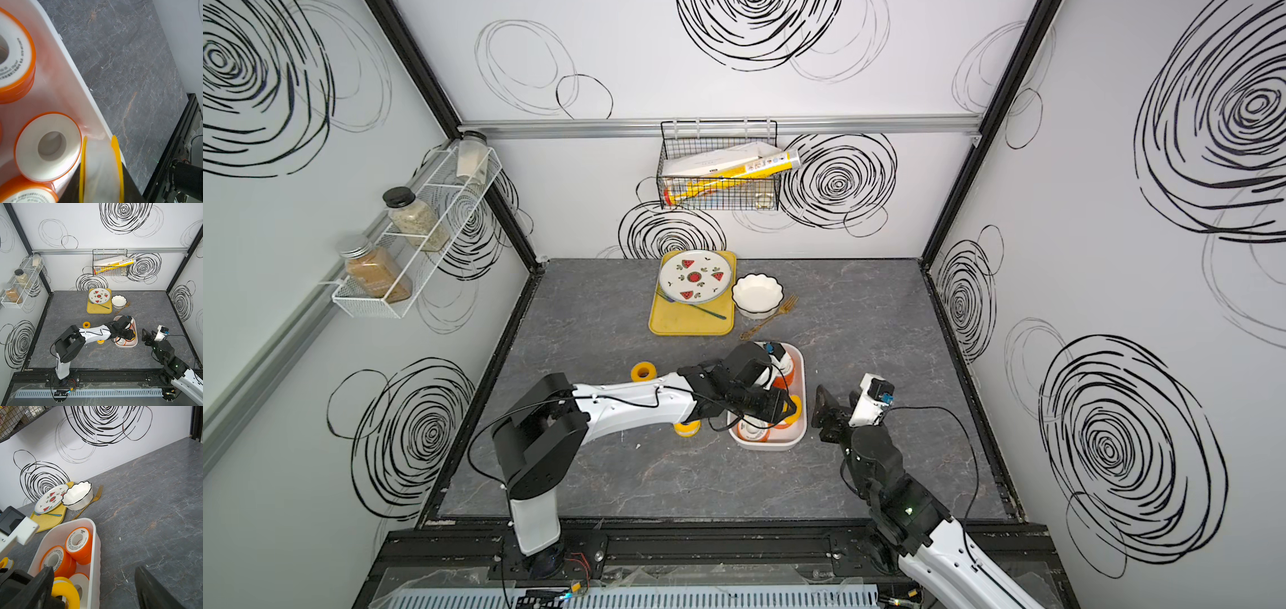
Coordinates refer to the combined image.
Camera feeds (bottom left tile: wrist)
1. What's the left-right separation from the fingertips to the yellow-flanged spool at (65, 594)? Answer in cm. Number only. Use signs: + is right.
-4.1
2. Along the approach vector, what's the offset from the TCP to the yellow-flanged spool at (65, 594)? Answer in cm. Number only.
2.8
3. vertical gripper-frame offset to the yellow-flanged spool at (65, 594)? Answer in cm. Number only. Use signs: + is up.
-8.6
